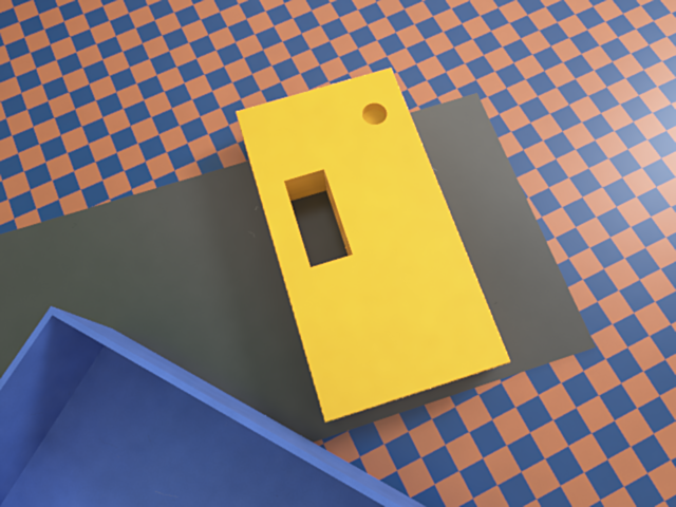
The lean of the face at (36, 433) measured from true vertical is 0°.
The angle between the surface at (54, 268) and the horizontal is 0°.
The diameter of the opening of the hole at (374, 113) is 0.017 m.
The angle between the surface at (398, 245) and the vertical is 90°.
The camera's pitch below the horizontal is 72°.
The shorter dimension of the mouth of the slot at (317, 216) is 0.028 m.
